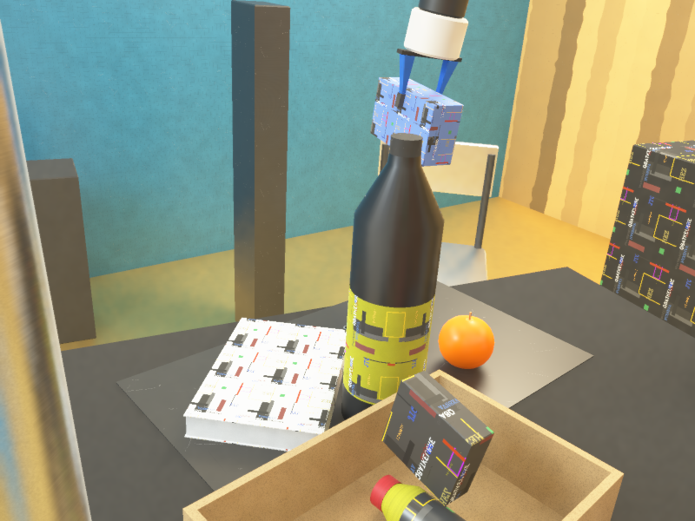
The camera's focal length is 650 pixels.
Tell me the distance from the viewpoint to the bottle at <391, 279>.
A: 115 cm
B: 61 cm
B
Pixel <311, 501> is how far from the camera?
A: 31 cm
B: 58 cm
B
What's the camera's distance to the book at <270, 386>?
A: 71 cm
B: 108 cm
A
